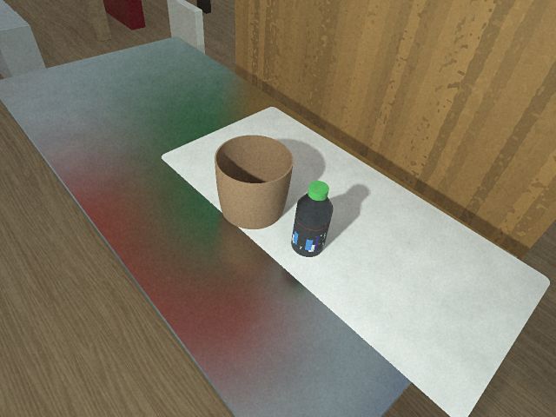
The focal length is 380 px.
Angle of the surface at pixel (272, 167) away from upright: 3°
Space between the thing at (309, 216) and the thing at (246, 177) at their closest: 37 mm
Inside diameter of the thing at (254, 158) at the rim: 124 mm
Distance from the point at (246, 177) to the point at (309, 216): 208 mm
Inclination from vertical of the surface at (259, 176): 6°
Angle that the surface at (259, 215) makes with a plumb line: 4°
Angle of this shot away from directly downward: 44°
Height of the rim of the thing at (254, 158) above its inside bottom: 105 mm
